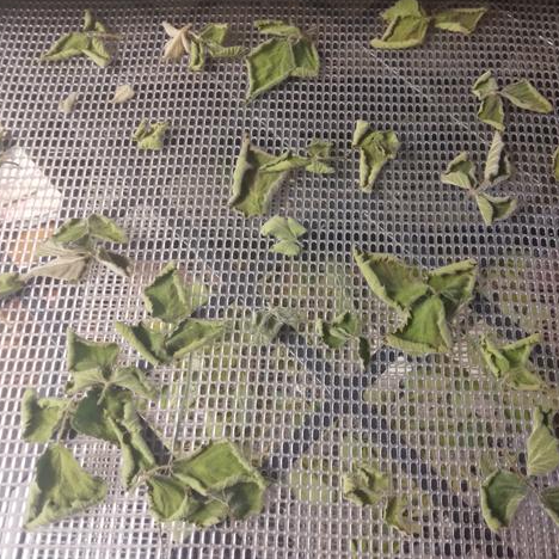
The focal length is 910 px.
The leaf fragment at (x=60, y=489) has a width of 32 millimeters.
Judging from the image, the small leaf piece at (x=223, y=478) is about 36 millimeters long.
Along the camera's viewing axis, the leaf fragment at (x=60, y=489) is 345 millimeters out.
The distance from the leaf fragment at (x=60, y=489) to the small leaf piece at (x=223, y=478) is 62 millimeters.
